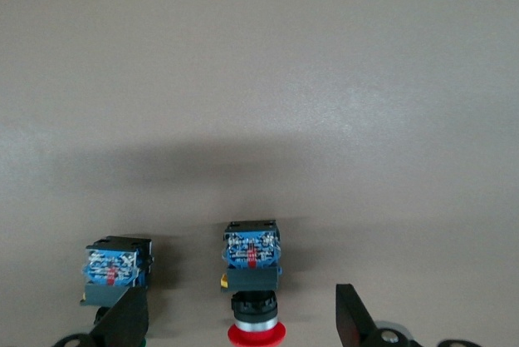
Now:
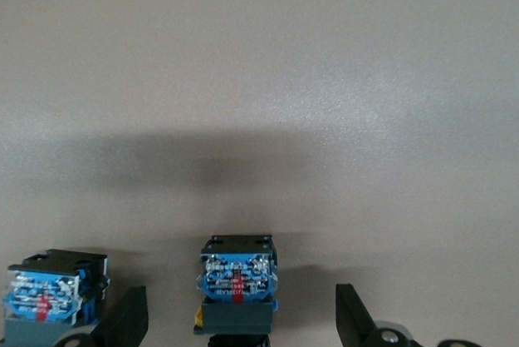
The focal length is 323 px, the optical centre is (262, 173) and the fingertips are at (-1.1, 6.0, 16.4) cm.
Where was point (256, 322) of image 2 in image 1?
[265, 281]
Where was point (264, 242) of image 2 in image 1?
[270, 224]
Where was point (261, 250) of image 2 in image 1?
[268, 229]
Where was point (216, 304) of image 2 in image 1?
[236, 269]
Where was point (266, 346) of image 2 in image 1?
[274, 300]
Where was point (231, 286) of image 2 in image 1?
[247, 255]
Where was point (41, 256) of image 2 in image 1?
[104, 240]
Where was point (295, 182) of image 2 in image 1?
[292, 180]
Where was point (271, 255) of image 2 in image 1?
[275, 233]
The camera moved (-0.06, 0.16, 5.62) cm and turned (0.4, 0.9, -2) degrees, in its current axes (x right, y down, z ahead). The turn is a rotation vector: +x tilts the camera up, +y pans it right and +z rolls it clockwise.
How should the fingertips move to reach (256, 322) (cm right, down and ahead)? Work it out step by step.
In image 1: (265, 281)
Lens distortion: small
Corrected for the turn = (265, 281) rotated by (-0.4, -0.9, 2) degrees = (256, 283)
Parallax in y = 283 - 322 = -39 px
Pixels from centre = 283 - 173 = 110 px
Depth = (focal length × move down - pixels from centre × move ahead) / parallax = (323 × 0.16 - 110 × 5.62) / (-39) = (51.68 - 618.2) / (-39) = -566.52 / (-39) = 14.5 cm
Right of the camera = (x - centre x) × depth / focal length = (256 - 262) × 14.5 / 323 = -0.3 cm
Down from the camera = (y - centre y) × depth / focal length = (322 - 173) × 14.5 / 323 = 6.7 cm
From the fingertips = (right, down, depth) - fingertips = (-0.3, 6.7, 14.5) - (-1.1, 6.0, 16.4) = (0.8, 0.7, -1.9) cm
Between the fingers? yes
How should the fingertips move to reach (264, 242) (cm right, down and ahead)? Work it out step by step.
In image 1: (270, 224)
Lens distortion: small
Corrected for the turn = (270, 224) rotated by (-0.4, -0.9, 2) degrees = (263, 226)
Parallax in y = 226 - 242 = -16 px
Pixels from centre = 226 - 173 = 53 px
Depth = (focal length × move down - pixels from centre × move ahead) / parallax = (323 × 0.16 - 53 × 5.62) / (-16) = (51.68 - 297.86) / (-16) = -246.18 / (-16) = 15.4 cm
Right of the camera = (x - centre x) × depth / focal length = (264 - 262) × 15.4 / 323 = 0.1 cm
Down from the camera = (y - centre y) × depth / focal length = (242 - 173) × 15.4 / 323 = 3.3 cm
From the fingertips = (right, down, depth) - fingertips = (0.1, 3.3, 15.4) - (-1.1, 6.0, 16.4) = (1.2, -2.7, -1.0) cm
Between the fingers? no
